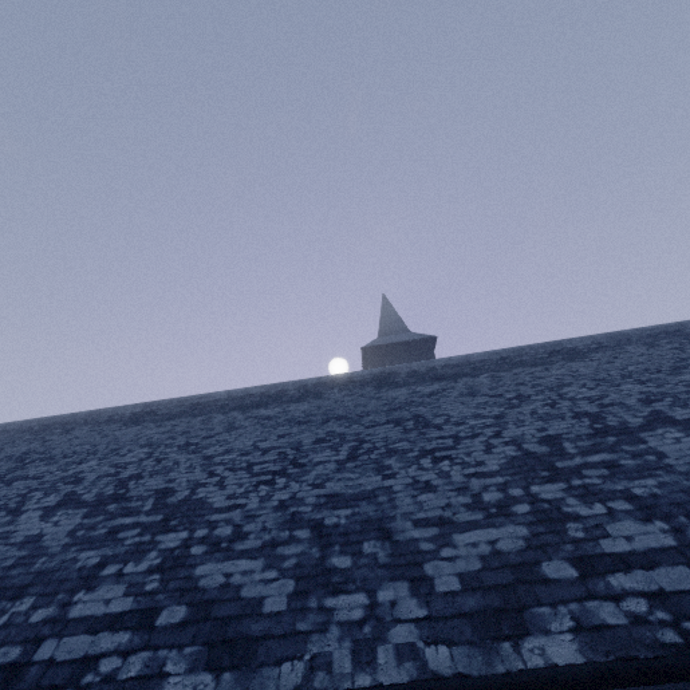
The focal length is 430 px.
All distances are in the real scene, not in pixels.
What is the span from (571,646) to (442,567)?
4.78ft

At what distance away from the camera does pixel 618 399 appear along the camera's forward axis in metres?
8.72

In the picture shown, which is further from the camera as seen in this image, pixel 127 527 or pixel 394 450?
pixel 394 450

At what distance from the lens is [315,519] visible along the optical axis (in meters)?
6.41

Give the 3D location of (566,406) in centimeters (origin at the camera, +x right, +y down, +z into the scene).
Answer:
(443, 128, 881)

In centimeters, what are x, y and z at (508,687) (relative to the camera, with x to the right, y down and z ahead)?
(142, 302, 376)

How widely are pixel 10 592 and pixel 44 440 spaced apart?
6.82 metres

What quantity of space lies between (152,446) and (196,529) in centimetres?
415

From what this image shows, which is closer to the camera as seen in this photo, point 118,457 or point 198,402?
point 118,457

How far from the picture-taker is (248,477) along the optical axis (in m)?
7.91

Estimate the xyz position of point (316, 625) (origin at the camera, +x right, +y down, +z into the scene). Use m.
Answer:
(-0.31, 3.04, 4.56)

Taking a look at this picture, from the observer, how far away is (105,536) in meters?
6.62

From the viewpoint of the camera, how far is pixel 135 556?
6039 mm

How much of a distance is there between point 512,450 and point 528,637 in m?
3.65

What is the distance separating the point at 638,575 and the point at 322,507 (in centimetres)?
404

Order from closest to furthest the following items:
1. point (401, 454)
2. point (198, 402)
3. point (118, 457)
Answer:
point (401, 454)
point (118, 457)
point (198, 402)

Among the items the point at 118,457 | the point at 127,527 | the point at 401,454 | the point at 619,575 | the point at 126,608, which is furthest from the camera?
the point at 118,457

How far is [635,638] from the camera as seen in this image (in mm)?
3992

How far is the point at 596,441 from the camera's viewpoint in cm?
733

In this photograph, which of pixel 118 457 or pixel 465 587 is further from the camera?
pixel 118 457

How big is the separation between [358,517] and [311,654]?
220cm

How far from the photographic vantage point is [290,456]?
8.55m

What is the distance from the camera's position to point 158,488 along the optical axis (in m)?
7.94
